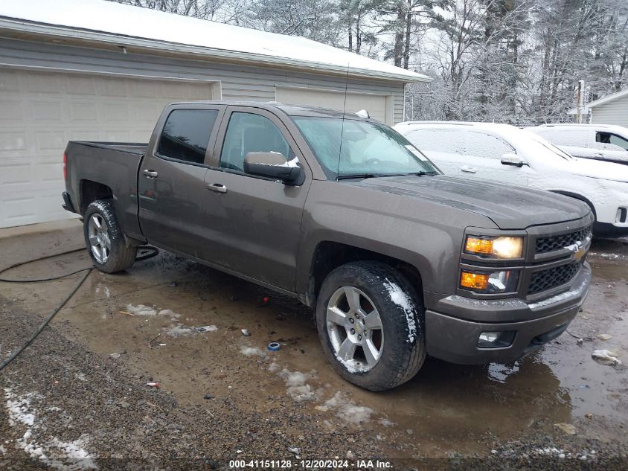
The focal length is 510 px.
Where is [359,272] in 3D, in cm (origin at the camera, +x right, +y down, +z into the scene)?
(29, 24, 330)

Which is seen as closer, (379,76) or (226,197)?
(226,197)

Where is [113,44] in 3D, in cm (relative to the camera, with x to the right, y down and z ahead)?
(-326, -311, 825)

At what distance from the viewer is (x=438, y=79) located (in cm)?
2646

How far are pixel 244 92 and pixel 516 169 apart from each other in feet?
19.3

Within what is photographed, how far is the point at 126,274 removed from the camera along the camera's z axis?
592 centimetres

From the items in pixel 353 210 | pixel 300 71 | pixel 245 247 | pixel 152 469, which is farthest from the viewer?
pixel 300 71

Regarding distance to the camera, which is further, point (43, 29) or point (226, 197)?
point (43, 29)

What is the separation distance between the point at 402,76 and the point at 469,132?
618 cm

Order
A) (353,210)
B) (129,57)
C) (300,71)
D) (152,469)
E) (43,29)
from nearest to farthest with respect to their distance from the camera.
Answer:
(152,469)
(353,210)
(43,29)
(129,57)
(300,71)

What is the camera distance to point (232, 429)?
296 cm

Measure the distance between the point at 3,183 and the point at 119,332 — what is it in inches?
205

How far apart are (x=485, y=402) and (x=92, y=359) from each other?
284cm

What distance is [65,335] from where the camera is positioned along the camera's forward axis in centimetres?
421

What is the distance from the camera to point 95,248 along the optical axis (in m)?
5.92

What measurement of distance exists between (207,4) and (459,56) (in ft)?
41.8

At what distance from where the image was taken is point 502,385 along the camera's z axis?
11.8 feet

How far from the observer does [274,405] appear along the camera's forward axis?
322 centimetres

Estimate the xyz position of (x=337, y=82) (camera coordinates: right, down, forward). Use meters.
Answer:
(0.58, -3.75, 12.44)

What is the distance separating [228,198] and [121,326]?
1497 millimetres

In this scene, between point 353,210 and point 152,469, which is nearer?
point 152,469

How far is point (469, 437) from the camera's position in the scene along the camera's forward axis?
2.95 m

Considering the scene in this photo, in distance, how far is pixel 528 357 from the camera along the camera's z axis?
13.2 ft
